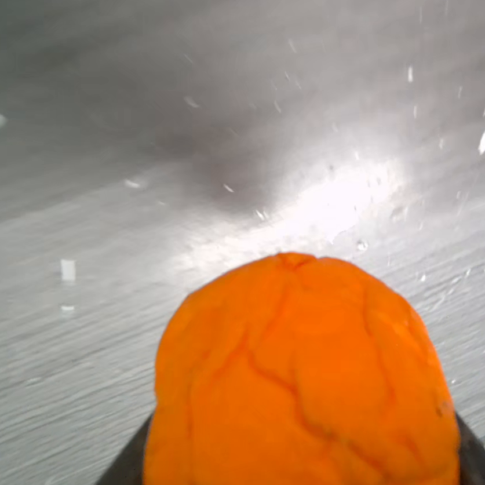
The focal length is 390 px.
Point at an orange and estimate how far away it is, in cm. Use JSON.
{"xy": [302, 442], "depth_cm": 5.8}
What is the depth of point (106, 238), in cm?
15.0
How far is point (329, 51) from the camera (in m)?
0.145
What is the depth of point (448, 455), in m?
0.066
